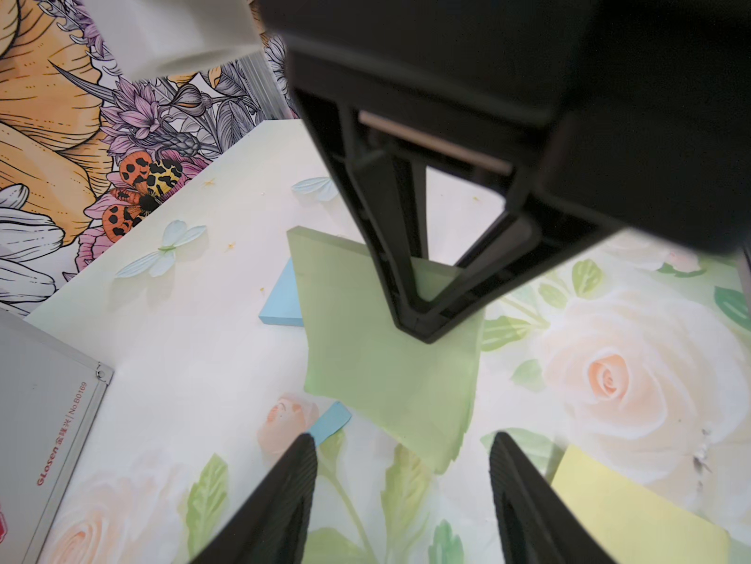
The small blue scrap located at (279, 312) is how far from the camera? (Unit: cm) Return JSON. -> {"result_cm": 29.5}
If the gripper were to line up with the small blue scrap located at (279, 312), would it shift left or right? Return JSON. -> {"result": "left"}
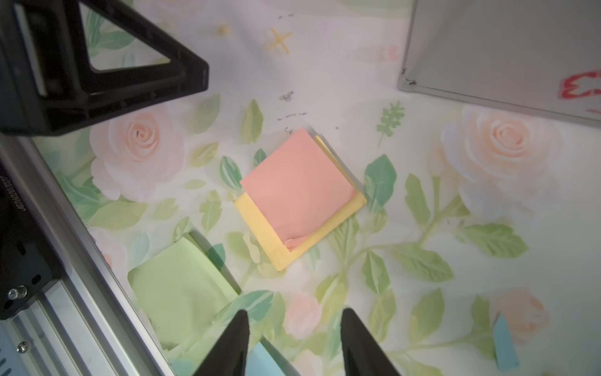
The small blue paper scrap located at (508, 362) is how far from the camera? (Unit: cm) Return JSON. -> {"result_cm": 18.4}
If the gripper were to line up with the small blue paper scrap located at (508, 362), would it shift left or right? Return JSON. -> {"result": "right"}
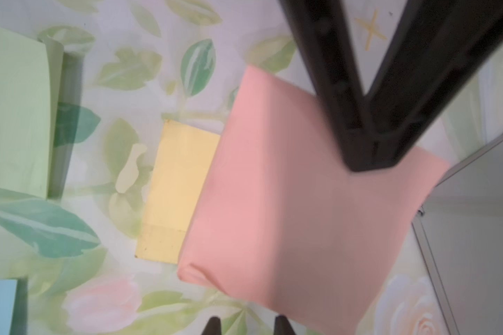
The salmon-pink page is how far from the camera? (Unit: cm) Return JSON. -> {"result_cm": 8.8}
If the gripper were to line up with the salmon-pink page, would it shift left or right? Return JSON. -> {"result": "right"}
